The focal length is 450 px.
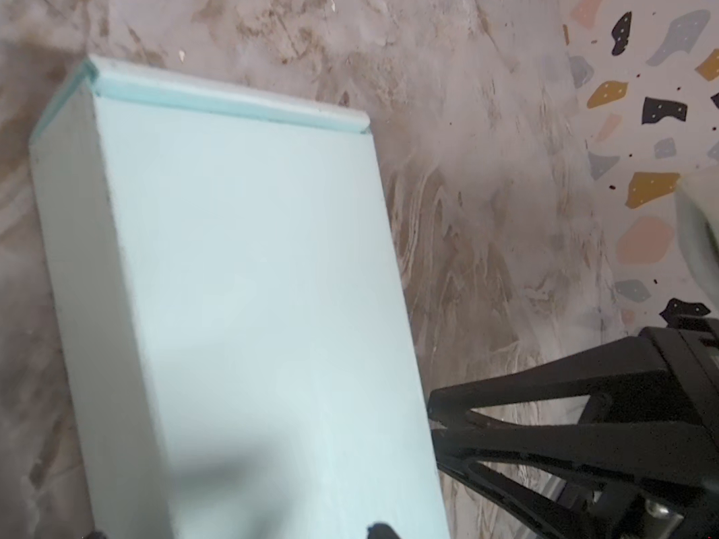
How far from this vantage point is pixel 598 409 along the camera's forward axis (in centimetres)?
20.5

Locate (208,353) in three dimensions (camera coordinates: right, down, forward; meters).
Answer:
(-0.034, 0.018, 0.096)

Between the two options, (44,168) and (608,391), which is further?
(608,391)

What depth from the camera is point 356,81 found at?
0.802 ft

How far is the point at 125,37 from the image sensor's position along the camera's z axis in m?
0.14

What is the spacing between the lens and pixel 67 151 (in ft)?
0.31

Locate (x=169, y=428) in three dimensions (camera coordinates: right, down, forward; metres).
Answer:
(-0.039, 0.031, 0.085)

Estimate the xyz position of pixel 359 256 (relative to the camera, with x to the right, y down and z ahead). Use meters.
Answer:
(-0.002, -0.003, 0.149)

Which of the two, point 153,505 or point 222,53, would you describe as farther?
point 222,53

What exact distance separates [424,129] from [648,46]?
1.662 feet

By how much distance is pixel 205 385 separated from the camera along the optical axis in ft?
0.31

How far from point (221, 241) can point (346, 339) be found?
4.9 cm

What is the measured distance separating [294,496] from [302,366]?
30mm

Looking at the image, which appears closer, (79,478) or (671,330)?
(79,478)

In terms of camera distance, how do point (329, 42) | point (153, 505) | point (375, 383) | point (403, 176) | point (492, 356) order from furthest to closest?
point (492, 356)
point (403, 176)
point (329, 42)
point (375, 383)
point (153, 505)

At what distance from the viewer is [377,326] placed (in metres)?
0.15

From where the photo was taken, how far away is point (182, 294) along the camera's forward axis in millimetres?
94

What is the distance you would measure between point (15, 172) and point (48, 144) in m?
0.01

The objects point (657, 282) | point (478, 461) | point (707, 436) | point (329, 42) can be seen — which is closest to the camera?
point (707, 436)

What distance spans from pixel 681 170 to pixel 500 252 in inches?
16.86

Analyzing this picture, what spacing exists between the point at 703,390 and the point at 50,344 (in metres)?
0.20

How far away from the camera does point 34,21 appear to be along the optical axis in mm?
111

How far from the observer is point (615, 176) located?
71.0cm
